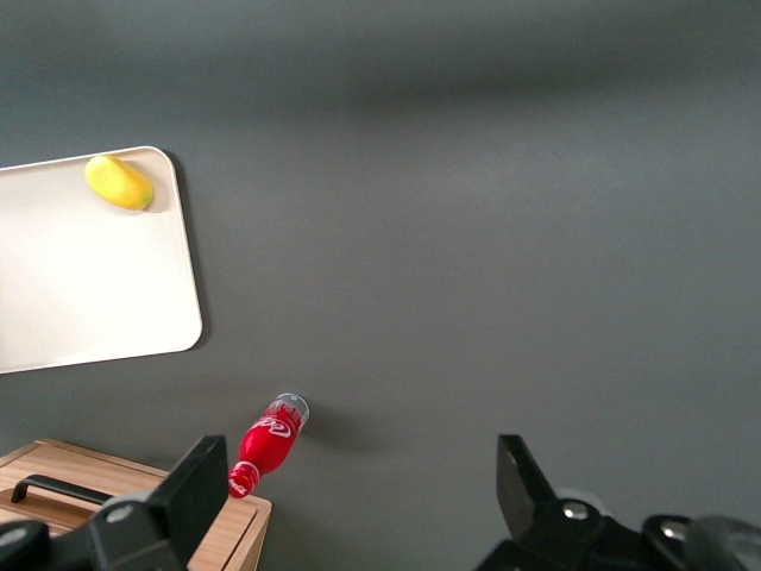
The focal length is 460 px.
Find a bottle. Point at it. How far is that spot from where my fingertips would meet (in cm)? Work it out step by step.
Where the fingertips would meet: pixel (357, 443), depth: about 15.5 cm
Bottle: pixel (268, 440), depth: about 50.3 cm
Forward = object depth - fingertip depth = 50.3 - 15.5 = 34.8 cm
Right of the fingertips: about -12.0 cm
Down from the fingertips: about 11.7 cm
Total distance = sqrt(forward^2 + right^2 + down^2) = sqrt(34.8^2 + (-12.0)^2 + 11.7^2) = 38.6 cm
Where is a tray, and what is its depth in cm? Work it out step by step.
Location: (99, 284)
Edges: (77, 157), (102, 360)
Span in the image = sqrt((102 - 77)^2 + (360 - 157)^2) = 205 px
True span: about 27.1 cm
Distance = focal length * true span / span in the image = 460 * 27.1 / 205 = 60.8 cm
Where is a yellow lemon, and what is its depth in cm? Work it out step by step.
Location: (114, 179)
Edges: (108, 200), (129, 165)
Span in the image = sqrt((129 - 108)^2 + (200 - 165)^2) = 41 px
True span: about 4.9 cm
Distance = focal length * true span / span in the image = 460 * 4.9 / 41 = 55.0 cm
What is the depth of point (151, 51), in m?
0.58
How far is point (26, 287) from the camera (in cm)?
61.3
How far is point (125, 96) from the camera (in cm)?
58.3
